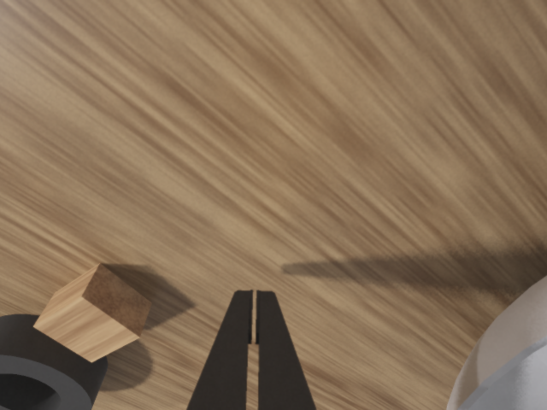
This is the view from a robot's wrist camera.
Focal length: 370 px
If you measured from the camera, would point [347, 28] or the block at [95, 314] be closer?
=> point [347, 28]
What's the camera's distance to point [82, 129]?
=> 0.106 m
How far into the scene is point [380, 278], counting from the camera?
=> 0.140 m
